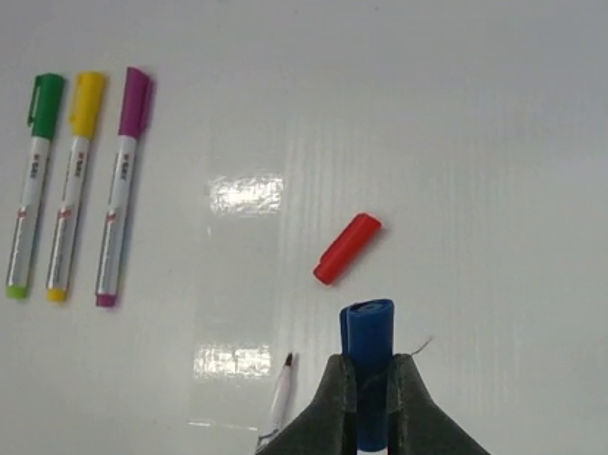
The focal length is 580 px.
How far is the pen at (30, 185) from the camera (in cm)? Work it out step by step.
Real size ≈ 14.0 cm
Edge pixels: (11, 297), (50, 73)
Apparent size = √((50 - 11)² + (297 - 73)²) = 227 px
Distance = focal length · real size / apparent size = 580 · 14.0 / 227 = 35.8 cm
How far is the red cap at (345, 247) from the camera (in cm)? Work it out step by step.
Real size ≈ 4.0 cm
Edge pixels: (319, 278), (372, 217)
Apparent size = √((372 - 319)² + (278 - 217)²) = 81 px
Distance = focal length · real size / apparent size = 580 · 4.0 / 81 = 28.6 cm
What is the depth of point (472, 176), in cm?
28.2
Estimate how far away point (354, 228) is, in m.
0.287
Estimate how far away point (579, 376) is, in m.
0.259
